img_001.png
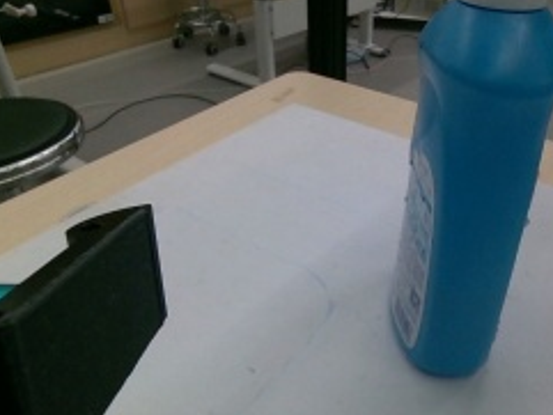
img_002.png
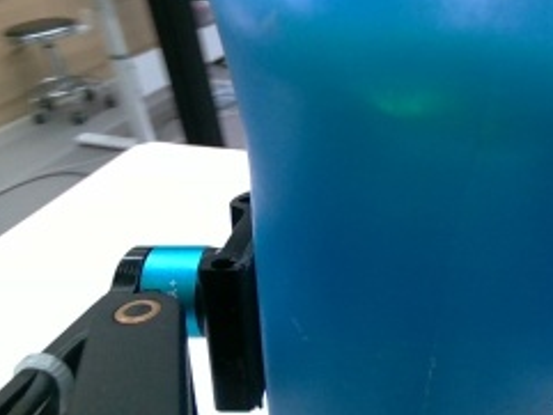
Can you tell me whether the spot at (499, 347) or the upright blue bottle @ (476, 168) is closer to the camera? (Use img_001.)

upright blue bottle @ (476, 168)

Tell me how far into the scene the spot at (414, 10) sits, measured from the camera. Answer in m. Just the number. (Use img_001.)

2.96

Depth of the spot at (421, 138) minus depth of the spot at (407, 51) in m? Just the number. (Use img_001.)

-2.48

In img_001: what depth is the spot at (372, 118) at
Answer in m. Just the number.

0.52

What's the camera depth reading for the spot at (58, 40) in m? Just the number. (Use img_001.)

2.38

